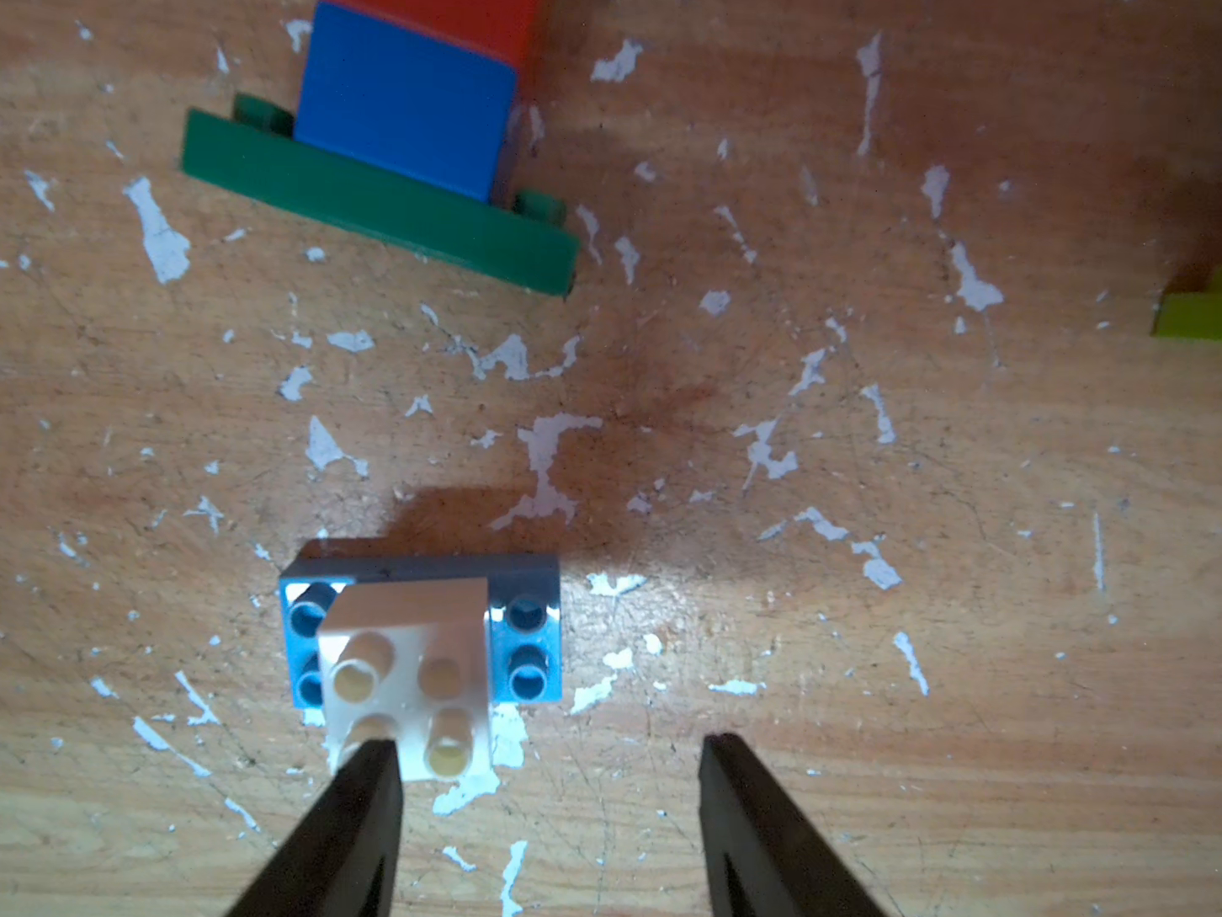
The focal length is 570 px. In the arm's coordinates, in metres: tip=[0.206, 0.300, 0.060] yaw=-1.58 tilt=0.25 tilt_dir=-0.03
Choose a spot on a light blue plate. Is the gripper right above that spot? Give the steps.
Light blue plate: at (530, 645)
Spot straight below the gripper: (552, 651)
Gap right in the image ~ -0.005 m
Gap up in the image ~ 0.002 m
Image right, in the arm's axes = (cos(yaw), sin(yaw)) = (cos(-1.58), sin(-1.58)) = (-0.009, -1.000)
Image up, in the arm's axes = (-sin(yaw), cos(yaw)) = (1.000, -0.009)
Move = gap right * image right + gap up * image up = -0.005 * (-0.009, -1.000) + 0.002 * (1.000, -0.009) = (0.002, 0.005) m
Target = tip + move = (0.206, 0.300) + (0.002, 0.005) = (0.208, 0.305) m
Length of the move = sqrt(0.002**2 + 0.005**2) = 0.005 m
Lined up (within 0.02 m)? 0.005 < 0.02, so yes
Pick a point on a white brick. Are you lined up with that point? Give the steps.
White brick: at (407, 669)
Spot straight below the gripper: (552, 651)
Gap right in the image ~ -0.028 m
Gap up in the image ~ 0.008 m, after correcting for the viewing angle (in raw pixels, the point is below the landing spot)
Image right, in the arm's axes = (cos(yaw), sin(yaw)) = (cos(-1.58), sin(-1.58)) = (-0.009, -1.000)
Image up, in the arm's axes = (-sin(yaw), cos(yaw)) = (1.000, -0.009)
Move = gap right * image right + gap up * image up = -0.028 * (-0.009, -1.000) + 0.008 * (1.000, -0.009) = (0.008, 0.028) m
Target = tip + move = (0.206, 0.300) + (0.008, 0.028) = (0.214, 0.328) m
Length of the move = sqrt(0.008**2 + 0.028**2) = 0.029 m
Lined up (within 0.02 m)? 0.029 >= 0.02, so no
